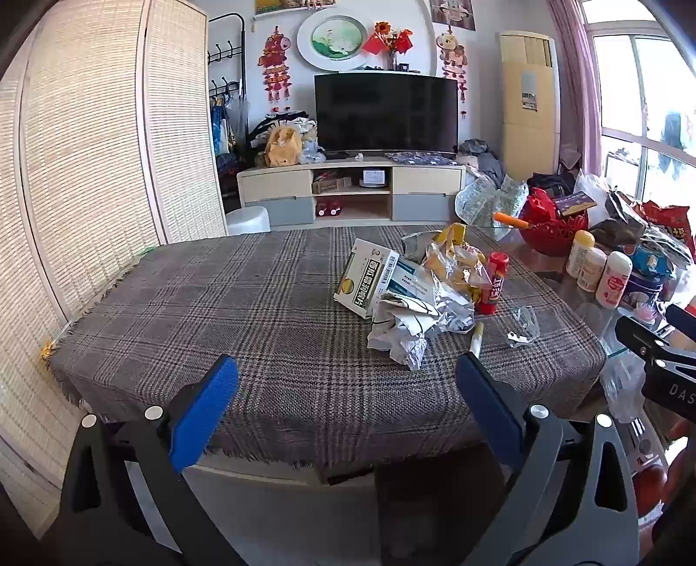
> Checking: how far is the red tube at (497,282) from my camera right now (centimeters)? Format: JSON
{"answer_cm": 33.5}
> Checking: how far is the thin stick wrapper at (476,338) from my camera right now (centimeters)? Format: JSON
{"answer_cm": 31.1}
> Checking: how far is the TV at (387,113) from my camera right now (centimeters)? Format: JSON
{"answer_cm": 170.6}
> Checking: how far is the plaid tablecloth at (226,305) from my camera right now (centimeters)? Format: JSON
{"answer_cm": 41.3}
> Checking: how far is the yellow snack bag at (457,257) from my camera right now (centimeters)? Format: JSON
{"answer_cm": 35.7}
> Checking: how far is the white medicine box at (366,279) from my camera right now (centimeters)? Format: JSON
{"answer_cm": 37.1}
